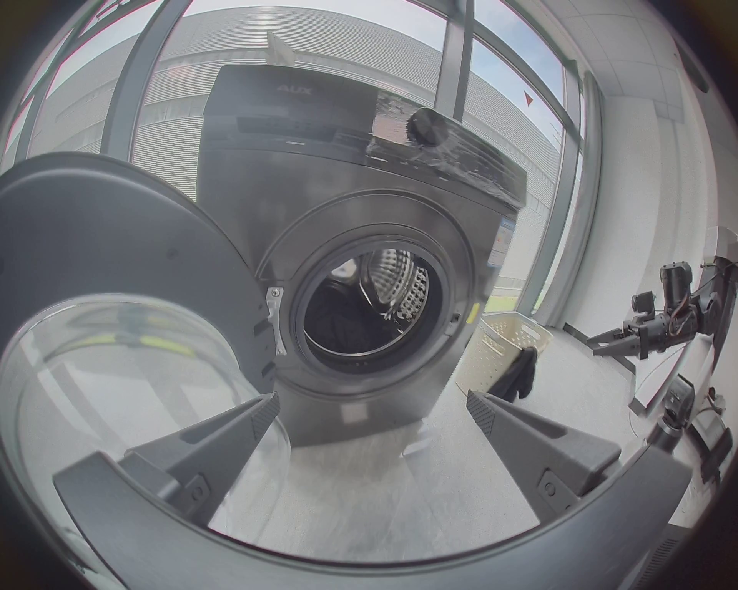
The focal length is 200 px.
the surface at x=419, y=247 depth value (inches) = 12.9
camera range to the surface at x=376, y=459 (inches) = 20.0
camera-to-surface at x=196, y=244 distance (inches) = 5.0
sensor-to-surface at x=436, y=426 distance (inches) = 25.4
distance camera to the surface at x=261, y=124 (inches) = 6.8
